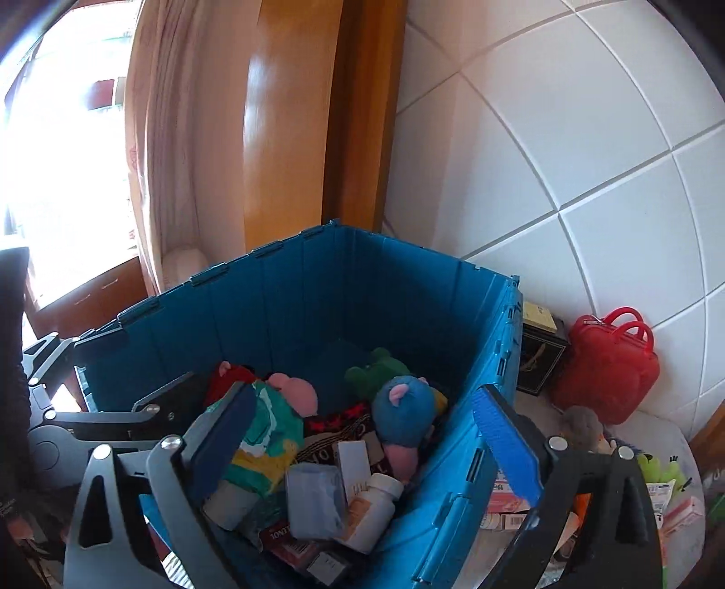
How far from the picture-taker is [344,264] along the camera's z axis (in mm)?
620

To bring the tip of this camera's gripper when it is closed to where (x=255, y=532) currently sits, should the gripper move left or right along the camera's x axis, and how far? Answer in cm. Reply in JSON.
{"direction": "left", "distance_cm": 13.3}

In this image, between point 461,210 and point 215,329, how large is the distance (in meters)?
0.586

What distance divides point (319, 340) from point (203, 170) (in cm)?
101.9

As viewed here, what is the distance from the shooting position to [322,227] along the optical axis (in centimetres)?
53.4

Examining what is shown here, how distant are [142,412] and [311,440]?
0.286 metres

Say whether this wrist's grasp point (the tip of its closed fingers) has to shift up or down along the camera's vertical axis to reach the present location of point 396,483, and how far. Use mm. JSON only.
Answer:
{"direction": "down", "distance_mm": 172}

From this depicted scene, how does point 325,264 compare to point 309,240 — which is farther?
point 325,264

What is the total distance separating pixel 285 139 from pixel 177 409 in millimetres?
670

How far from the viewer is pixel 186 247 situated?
3.658ft

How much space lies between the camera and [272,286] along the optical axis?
1.488 feet

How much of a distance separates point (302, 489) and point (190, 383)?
19.0 cm

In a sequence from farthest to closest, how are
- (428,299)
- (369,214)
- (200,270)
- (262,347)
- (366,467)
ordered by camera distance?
(200,270) → (369,214) → (428,299) → (262,347) → (366,467)

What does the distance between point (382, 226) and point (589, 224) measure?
54.7 centimetres

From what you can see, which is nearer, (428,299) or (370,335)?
(428,299)

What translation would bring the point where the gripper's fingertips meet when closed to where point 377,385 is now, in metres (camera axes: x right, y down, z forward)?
(0.027, 0.106, 0.359)

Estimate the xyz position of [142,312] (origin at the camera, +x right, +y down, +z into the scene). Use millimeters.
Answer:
(-266, 7, 262)

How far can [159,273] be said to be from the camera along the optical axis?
916mm

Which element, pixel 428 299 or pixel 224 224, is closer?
pixel 428 299

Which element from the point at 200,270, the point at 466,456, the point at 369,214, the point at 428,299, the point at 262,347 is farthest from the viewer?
the point at 200,270

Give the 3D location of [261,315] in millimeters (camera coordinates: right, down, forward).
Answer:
(-169, 15, 449)

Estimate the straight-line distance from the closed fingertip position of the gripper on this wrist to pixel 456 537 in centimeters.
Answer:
11.4

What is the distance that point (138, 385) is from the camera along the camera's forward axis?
0.264 metres

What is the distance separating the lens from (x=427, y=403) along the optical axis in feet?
1.196

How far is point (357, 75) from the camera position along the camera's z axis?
18.69 inches

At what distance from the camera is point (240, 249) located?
1085 millimetres

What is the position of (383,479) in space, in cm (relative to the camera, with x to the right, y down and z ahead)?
(2.6, 20.6, 28.6)
